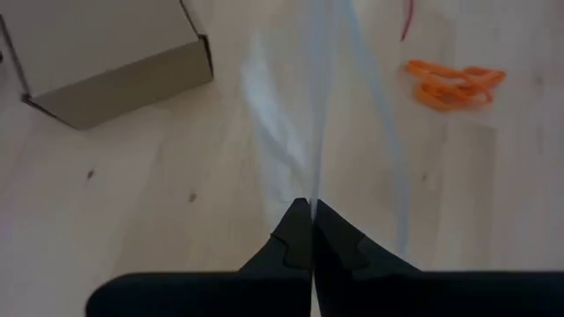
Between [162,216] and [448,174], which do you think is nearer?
[162,216]

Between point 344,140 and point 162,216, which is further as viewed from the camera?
point 344,140

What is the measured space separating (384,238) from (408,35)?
17.8cm

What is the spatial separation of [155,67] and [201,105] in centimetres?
4.6

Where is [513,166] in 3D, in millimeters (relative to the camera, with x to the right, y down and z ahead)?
(190, 5, 234)

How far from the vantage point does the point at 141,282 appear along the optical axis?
0.035 metres

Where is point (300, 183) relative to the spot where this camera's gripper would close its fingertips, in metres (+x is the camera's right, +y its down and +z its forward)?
(0.002, -0.003, 0.098)

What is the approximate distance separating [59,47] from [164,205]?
4.31 inches

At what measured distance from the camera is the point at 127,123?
8.02 inches

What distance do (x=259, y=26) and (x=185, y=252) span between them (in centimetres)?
18.4

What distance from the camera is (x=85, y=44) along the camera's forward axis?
16.0cm

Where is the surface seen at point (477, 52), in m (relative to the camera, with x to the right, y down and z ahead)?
(0.176, -0.099, 0.257)

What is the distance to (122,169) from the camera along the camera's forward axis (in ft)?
0.640

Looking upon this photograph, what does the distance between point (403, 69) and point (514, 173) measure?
0.412 feet

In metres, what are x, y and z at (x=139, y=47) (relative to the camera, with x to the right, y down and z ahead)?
(-0.084, -0.066, 0.164)

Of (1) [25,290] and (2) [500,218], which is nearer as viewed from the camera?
(1) [25,290]

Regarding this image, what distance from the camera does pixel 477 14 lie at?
26.7 centimetres

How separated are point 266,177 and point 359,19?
0.537 ft

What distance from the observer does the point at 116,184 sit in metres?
0.192

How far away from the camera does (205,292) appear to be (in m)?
0.035

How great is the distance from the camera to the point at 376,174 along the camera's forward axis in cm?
21.7

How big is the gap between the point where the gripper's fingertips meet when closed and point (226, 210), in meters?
0.102

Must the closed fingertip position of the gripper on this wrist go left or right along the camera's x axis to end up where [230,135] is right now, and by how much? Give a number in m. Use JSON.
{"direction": "left", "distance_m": 0.049}

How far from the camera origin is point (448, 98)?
240mm

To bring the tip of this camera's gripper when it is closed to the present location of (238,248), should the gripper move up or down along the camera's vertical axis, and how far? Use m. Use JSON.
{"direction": "down", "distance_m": 0.040}
